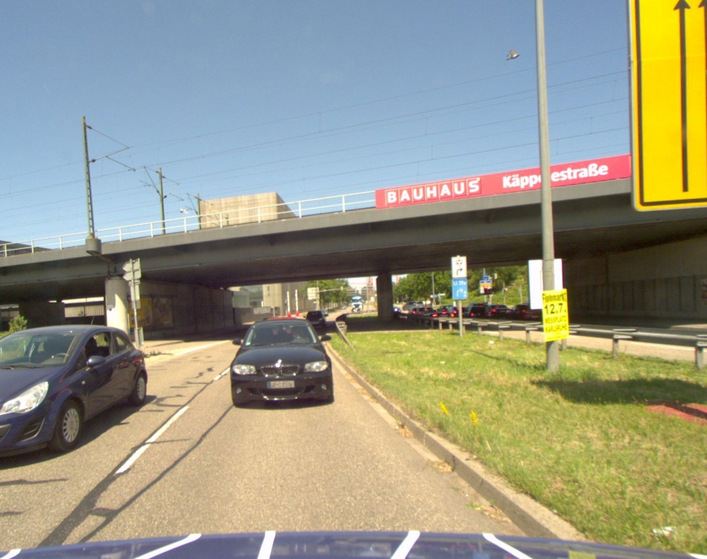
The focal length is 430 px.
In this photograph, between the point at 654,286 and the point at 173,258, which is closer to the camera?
the point at 173,258

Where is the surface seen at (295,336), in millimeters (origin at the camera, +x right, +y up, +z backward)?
(-1263, -1173, -8618)

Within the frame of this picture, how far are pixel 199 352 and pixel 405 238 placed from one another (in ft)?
43.0

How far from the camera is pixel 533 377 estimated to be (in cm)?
909

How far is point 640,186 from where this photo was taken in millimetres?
5119

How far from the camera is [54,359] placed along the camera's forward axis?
5833 mm

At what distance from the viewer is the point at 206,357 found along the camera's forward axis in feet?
53.6

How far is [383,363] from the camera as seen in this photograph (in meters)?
11.7

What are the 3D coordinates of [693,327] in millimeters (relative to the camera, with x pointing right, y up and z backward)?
(15945, -2500, -24112)

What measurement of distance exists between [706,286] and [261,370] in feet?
94.0

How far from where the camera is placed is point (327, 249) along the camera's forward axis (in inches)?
1019

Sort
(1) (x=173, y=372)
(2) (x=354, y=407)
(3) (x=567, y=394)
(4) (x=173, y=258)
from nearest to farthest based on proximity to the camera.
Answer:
(2) (x=354, y=407) → (3) (x=567, y=394) → (1) (x=173, y=372) → (4) (x=173, y=258)

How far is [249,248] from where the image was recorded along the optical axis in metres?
26.6

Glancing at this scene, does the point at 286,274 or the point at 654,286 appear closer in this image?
the point at 654,286

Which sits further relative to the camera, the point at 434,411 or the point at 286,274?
the point at 286,274

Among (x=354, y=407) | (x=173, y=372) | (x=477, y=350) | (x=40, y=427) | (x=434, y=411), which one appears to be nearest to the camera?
(x=40, y=427)

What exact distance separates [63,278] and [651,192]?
113 feet

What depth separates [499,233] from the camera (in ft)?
80.8

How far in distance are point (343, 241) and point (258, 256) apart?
5.46 metres

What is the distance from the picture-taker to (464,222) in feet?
81.7

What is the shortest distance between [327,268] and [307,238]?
9.12 metres

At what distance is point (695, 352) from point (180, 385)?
10.2 m

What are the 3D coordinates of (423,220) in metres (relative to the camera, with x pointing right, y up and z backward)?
(3.53, 3.20, -25.16)
